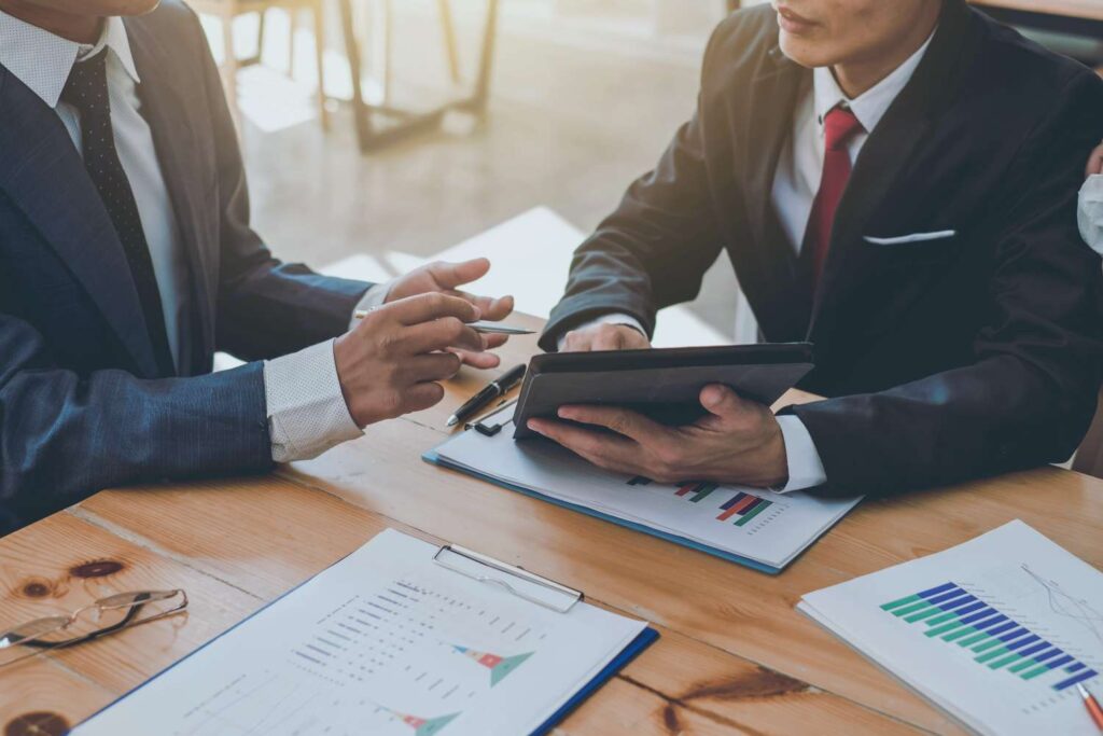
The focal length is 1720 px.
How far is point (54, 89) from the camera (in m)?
1.506
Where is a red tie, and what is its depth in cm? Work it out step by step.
Position in the image: (831, 184)
Opposite edges: (813, 290), (843, 107)
Size in pixels = √((843 - 813)² + (290 - 107)²) = 185 px
Physical size ≈ 19.4 cm
Depth = focal length · physical size / size in pixels = 1720 · 19.4 / 185 = 180.4 cm
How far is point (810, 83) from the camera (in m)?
1.838
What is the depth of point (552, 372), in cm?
133.2
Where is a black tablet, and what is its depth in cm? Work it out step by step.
Position in the image: (658, 379)
Opposite edges: (521, 391), (811, 364)
Size in pixels = √((811 - 521)² + (391 - 364)²) = 291 px
Physical size ≈ 23.2 cm
Depth = focal length · physical size / size in pixels = 1720 · 23.2 / 291 = 137.1 cm
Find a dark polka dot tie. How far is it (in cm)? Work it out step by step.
Position in the image: (117, 192)
Opposite edges: (80, 61), (170, 373)
Size in pixels = √((170 - 80)² + (373 - 61)²) = 325 px
Physical size ≈ 29.7 cm
Depth = focal length · physical size / size in pixels = 1720 · 29.7 / 325 = 157.2 cm
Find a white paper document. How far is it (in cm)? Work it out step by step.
Position in the image: (654, 502)
Opposite edges: (435, 449), (823, 532)
Size in pixels = √((823 - 435)² + (532 - 449)²) = 397 px
Physical size ≈ 32.5 cm
Depth = focal length · physical size / size in pixels = 1720 · 32.5 / 397 = 140.8 cm
